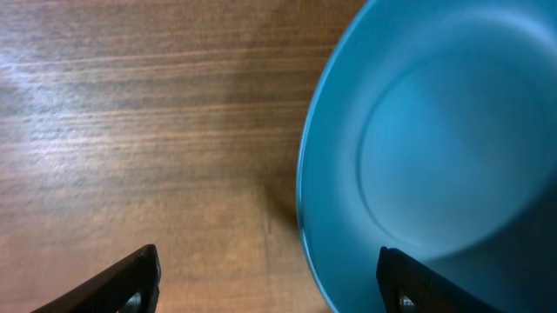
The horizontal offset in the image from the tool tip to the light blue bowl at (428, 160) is 9 cm right.
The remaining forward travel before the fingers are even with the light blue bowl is 7 cm.
